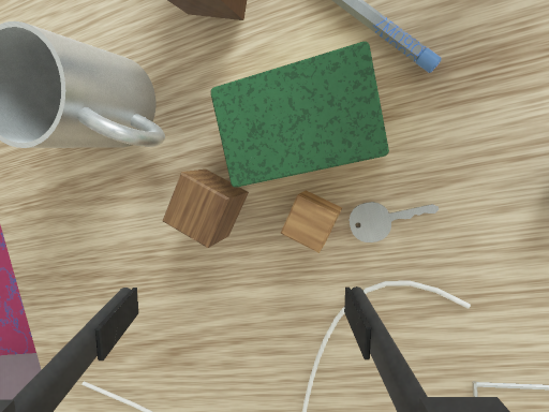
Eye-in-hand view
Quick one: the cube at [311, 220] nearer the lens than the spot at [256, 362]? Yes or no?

yes

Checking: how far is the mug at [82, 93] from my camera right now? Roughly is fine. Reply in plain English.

Approximately 0.22 m.

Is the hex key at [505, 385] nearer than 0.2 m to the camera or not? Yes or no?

no

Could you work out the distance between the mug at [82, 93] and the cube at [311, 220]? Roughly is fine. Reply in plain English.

It comes to 0.16 m.

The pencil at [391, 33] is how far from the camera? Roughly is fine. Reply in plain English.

Somewhere near 0.23 m.

